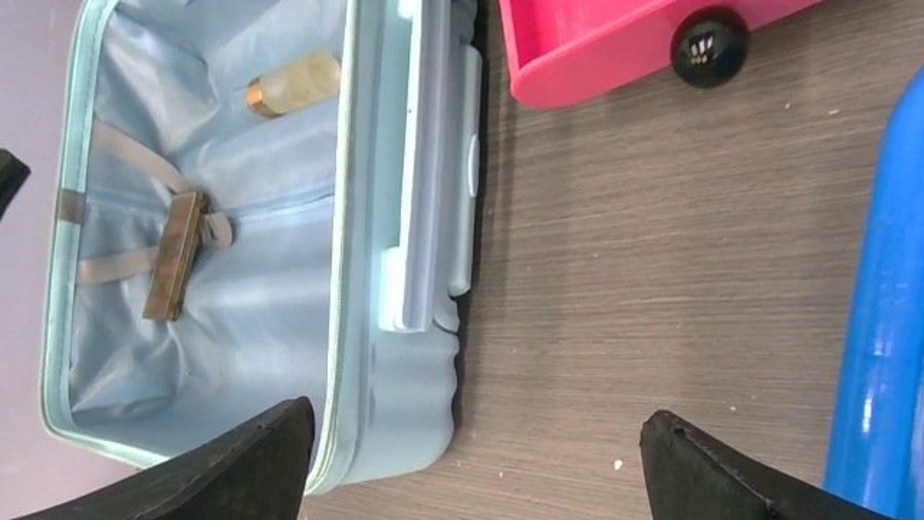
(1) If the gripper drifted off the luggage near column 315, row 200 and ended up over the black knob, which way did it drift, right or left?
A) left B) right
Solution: B
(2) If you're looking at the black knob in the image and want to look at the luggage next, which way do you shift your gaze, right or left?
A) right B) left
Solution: B
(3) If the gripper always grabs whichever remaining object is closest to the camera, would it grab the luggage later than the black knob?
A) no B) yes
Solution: B
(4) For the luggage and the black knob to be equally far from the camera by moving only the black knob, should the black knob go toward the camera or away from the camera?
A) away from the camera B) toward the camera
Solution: A
